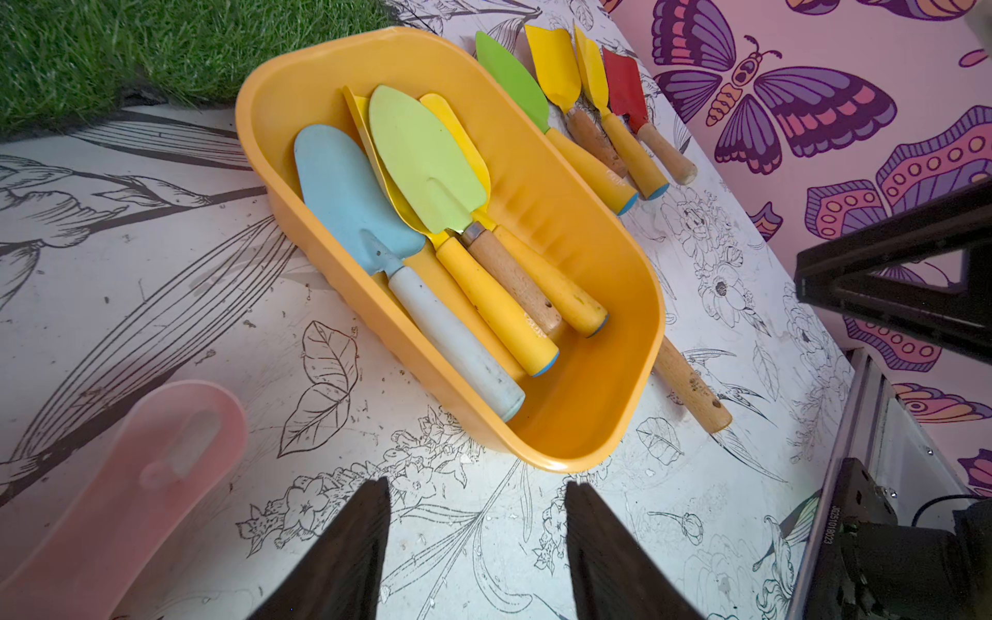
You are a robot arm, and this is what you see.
up-down alignment to the blue shovel at (x=346, y=201), tool frame:
1.9 inches up.
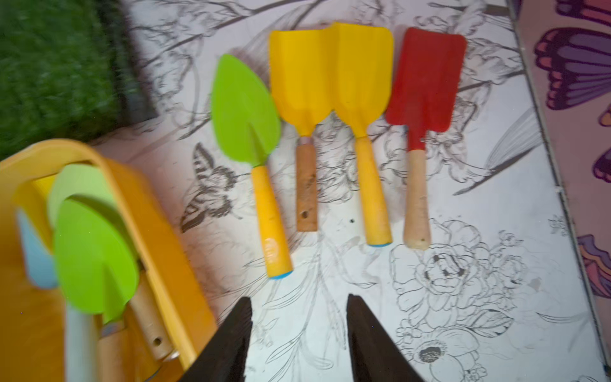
up-down alignment to the yellow shovel at (x=300, y=70), tool frame:
3.5 inches up.
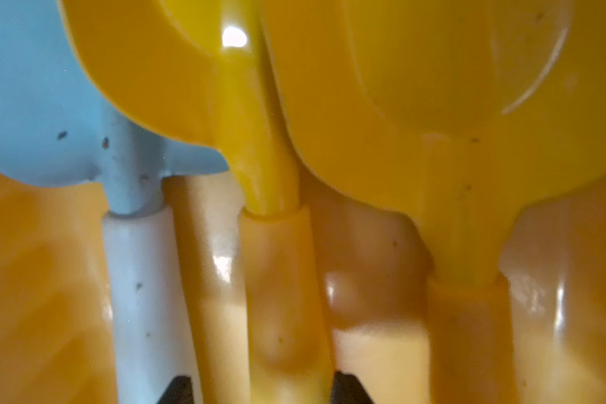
up-down alignment to the yellow shovel at (x=500, y=0), tool frame:
3.3 inches up.
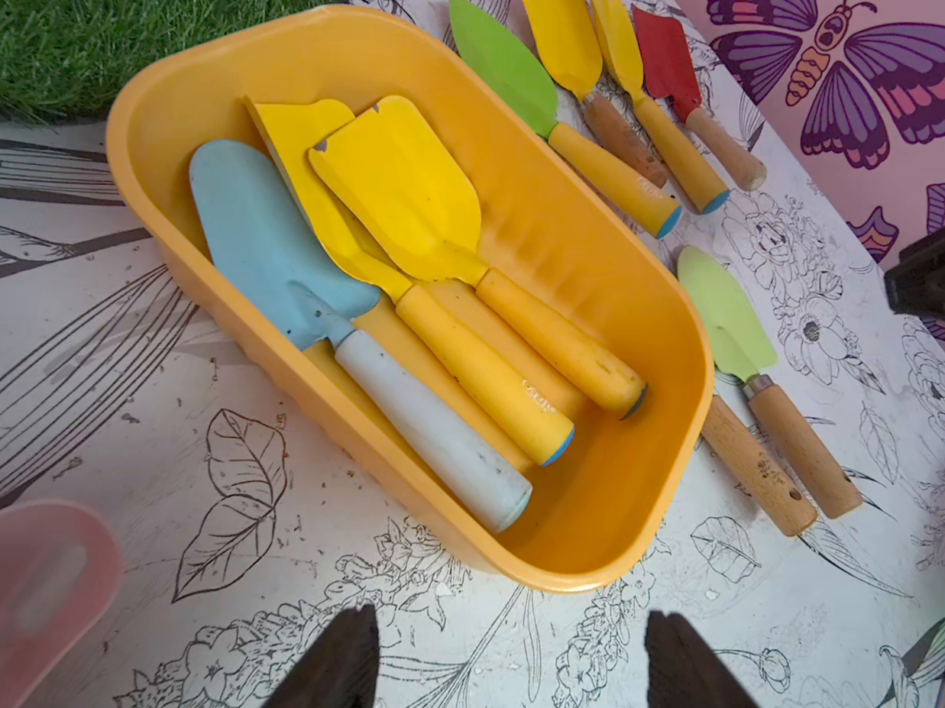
up-down alignment to the blue shovel at (x=272, y=260), tool frame:
0.9 inches up.
